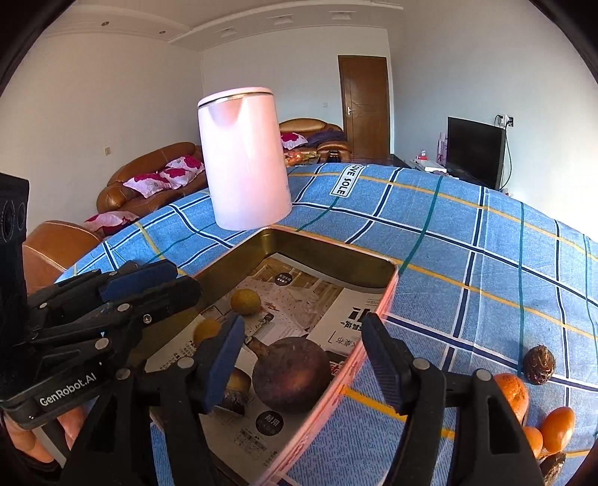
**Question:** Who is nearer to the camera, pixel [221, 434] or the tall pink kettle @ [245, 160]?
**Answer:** That's pixel [221, 434].

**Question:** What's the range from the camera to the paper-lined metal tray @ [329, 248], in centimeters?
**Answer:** 21.5 cm or so.

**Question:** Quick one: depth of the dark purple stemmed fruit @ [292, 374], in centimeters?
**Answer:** The dark purple stemmed fruit @ [292, 374] sits about 11.3 cm away.

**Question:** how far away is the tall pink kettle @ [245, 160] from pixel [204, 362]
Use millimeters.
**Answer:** I'd say 287 mm.

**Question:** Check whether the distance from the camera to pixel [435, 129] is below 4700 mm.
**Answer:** yep

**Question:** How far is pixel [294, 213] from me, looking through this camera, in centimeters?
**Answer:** About 38.0 cm from the camera.

